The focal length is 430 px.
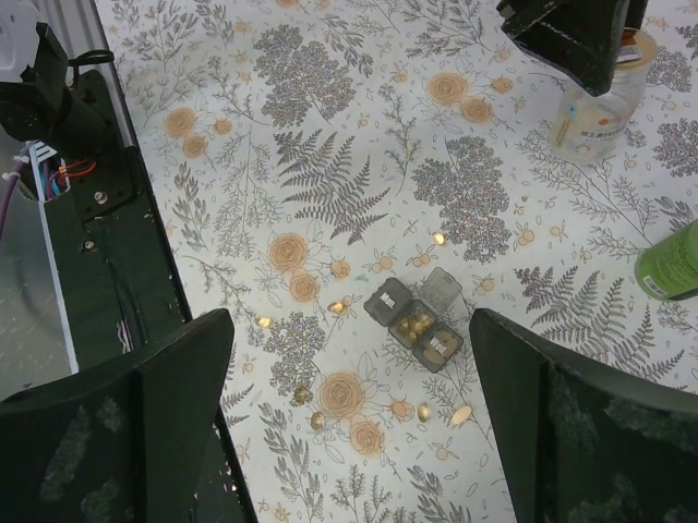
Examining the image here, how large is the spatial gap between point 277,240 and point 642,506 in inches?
15.42

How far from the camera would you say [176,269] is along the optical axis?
1.464 feet

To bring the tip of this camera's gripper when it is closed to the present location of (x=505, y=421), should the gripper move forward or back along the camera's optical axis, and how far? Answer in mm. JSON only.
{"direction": "back", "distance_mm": 31}

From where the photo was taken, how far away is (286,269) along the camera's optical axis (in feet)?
1.38

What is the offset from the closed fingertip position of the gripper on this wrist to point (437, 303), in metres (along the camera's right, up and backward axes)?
(0.072, -0.012, -0.205)

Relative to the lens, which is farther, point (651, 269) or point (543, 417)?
point (651, 269)

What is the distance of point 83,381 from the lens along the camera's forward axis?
85 mm

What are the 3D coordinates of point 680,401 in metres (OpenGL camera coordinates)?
(0.054, -0.022, -0.069)

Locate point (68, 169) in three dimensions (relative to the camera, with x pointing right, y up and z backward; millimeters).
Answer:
(-327, 111, -485)

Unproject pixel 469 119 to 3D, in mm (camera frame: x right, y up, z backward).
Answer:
(118, 149, -432)

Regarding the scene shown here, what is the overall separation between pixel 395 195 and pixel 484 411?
0.21m

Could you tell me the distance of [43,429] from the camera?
0.06 meters

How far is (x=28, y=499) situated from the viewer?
61 millimetres

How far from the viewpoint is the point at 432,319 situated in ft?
1.20

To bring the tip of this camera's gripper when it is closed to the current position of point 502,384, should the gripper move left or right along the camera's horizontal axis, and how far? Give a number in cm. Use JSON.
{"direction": "right", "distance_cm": 4.4}

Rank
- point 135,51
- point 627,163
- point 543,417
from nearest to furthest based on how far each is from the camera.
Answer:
point 543,417, point 627,163, point 135,51

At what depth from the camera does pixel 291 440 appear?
14.83 inches

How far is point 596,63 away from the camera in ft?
0.87

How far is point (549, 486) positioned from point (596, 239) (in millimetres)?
344

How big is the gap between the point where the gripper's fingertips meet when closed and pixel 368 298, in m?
0.25

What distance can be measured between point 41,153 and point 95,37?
0.565 feet

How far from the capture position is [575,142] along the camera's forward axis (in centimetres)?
36.3

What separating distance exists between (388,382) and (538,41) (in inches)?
11.11

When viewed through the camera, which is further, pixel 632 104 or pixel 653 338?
pixel 653 338

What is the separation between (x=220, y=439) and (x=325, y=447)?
9.9 cm

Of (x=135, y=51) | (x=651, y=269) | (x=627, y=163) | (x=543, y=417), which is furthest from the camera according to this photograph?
(x=135, y=51)

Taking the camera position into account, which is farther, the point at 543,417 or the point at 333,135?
the point at 333,135
